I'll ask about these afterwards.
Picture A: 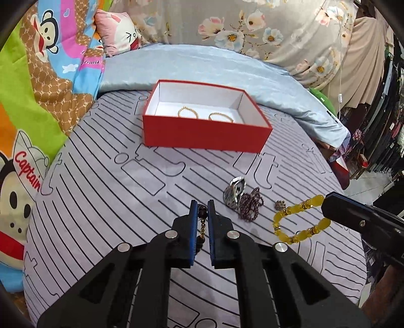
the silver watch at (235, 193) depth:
21 centimeters
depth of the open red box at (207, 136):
26 centimeters
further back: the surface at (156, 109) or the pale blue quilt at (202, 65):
the pale blue quilt at (202, 65)
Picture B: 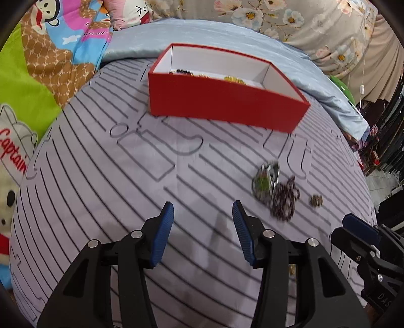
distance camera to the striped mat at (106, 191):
13 centimeters
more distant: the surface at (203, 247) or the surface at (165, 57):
the surface at (165, 57)
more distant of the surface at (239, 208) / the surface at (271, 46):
the surface at (271, 46)
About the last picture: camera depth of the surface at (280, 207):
15 centimeters
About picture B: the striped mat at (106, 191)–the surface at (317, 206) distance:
25 centimeters
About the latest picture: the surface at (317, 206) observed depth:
16 centimeters
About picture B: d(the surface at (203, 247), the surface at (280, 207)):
9 centimeters
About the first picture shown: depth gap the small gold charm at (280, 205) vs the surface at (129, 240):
6 centimeters
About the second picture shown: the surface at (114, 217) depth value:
12 centimeters
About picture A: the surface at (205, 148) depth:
28 centimeters
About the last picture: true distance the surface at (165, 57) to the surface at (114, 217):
26 centimeters
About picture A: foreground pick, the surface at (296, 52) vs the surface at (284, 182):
the surface at (284, 182)
